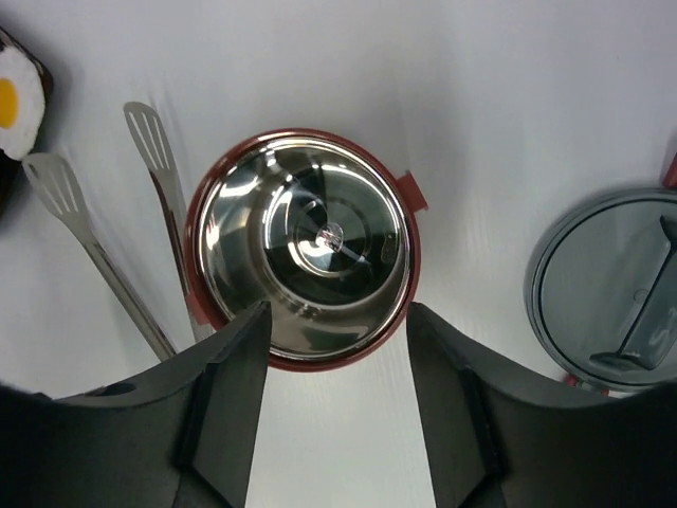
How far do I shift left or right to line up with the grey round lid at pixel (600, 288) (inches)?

Right 7 in

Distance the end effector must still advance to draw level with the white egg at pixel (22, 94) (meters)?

0.23 m

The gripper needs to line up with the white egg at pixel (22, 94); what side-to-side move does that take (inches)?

Left 10 in

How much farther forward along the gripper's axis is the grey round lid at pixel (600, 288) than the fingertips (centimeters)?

9 cm

